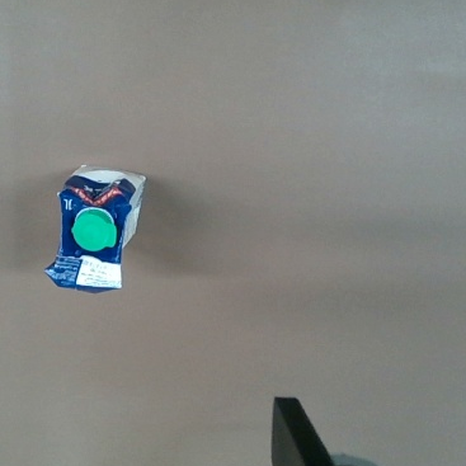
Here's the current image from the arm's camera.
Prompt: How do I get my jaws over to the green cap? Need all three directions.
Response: 43 mm to the left, 35 mm up, 222 mm forward.

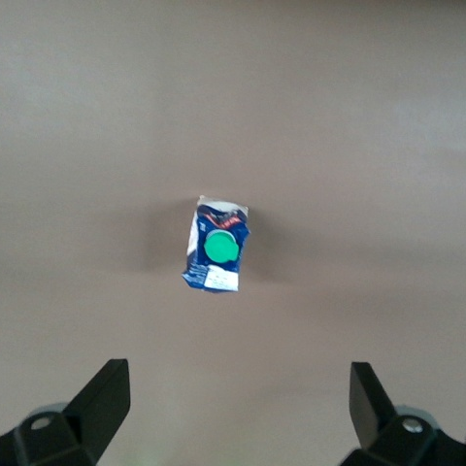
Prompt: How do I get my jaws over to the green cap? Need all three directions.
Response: 36 mm to the left, 19 mm up, 233 mm forward.

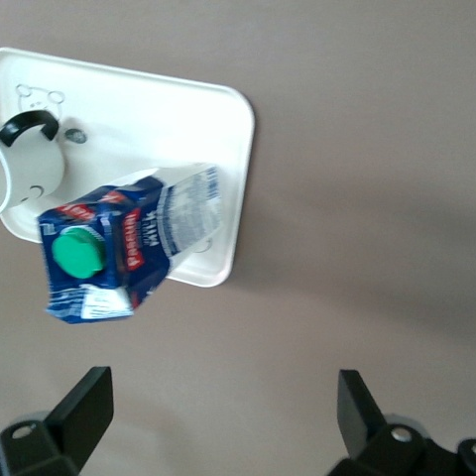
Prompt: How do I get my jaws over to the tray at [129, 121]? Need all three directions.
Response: 119 mm to the left, 156 mm up, 261 mm forward.

